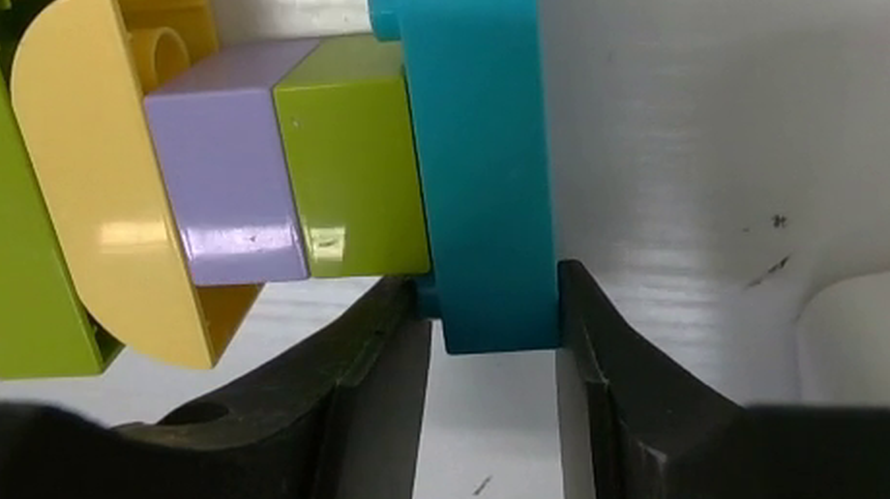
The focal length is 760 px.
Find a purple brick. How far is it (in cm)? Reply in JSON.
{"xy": [209, 117], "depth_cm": 10.8}
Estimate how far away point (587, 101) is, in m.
0.139
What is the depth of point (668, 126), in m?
0.141
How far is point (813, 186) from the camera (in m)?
0.145
